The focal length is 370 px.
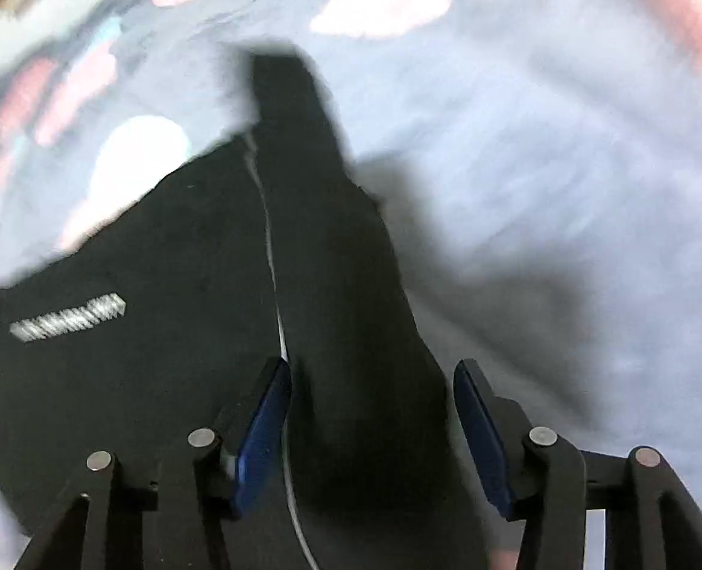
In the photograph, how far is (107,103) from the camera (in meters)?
0.425

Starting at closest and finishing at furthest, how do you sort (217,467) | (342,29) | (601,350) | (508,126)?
(217,467), (601,350), (508,126), (342,29)

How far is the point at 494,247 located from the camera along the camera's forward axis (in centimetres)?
23.5

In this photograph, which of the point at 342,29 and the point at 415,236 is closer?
the point at 415,236

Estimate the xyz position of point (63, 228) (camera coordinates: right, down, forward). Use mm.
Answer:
(-395, -71, 391)

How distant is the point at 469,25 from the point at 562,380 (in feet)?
1.083

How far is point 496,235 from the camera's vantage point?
0.236 m

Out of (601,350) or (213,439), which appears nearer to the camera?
(213,439)

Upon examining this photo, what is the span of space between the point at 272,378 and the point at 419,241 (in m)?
0.171

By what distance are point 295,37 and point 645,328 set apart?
43.3 centimetres

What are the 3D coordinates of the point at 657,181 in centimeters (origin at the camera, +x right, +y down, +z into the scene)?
(23.0, -7.6, 20.2)

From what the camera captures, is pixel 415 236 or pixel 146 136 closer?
pixel 415 236

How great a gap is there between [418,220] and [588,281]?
0.127 meters

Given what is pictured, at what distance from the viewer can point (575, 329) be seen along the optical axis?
21.0cm

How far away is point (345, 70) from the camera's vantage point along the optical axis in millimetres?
314

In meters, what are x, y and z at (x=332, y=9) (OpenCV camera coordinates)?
(-0.026, -0.316, 0.343)

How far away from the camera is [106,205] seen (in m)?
0.371

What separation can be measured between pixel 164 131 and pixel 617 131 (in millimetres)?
459

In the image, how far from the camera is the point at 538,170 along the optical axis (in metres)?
0.234

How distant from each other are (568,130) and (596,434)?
0.226 m

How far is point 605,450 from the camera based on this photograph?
18.8cm

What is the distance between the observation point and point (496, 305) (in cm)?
22.6

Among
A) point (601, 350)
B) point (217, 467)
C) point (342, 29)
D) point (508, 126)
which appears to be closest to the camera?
point (217, 467)
